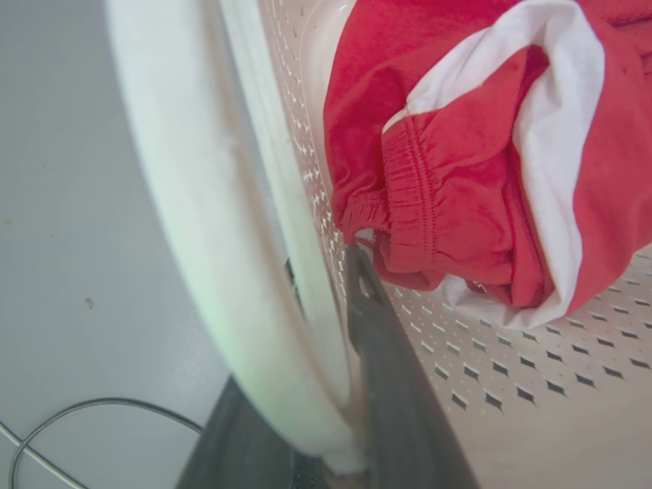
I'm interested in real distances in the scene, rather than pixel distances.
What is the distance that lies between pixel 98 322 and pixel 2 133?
0.903 ft

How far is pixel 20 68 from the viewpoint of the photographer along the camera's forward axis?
408mm

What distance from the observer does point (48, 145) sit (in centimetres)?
41.9

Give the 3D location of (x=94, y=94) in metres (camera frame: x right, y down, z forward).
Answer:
(-0.288, -0.187, 0.408)

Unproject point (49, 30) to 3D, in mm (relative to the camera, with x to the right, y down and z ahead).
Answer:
(-349, -269, 403)

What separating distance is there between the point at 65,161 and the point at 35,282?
0.525 feet

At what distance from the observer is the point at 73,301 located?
426 millimetres

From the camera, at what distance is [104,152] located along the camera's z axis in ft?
1.35

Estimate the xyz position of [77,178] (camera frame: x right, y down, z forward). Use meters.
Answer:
(-0.315, -0.084, 0.421)

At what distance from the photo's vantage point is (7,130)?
418 millimetres

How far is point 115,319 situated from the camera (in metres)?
0.42

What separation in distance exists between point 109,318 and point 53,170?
0.665 feet

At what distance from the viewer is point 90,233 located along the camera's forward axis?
0.42 meters

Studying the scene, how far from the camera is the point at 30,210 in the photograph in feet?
1.40

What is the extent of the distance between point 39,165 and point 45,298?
0.17m

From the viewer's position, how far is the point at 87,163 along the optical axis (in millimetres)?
418

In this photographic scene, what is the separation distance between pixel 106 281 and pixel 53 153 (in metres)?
0.18
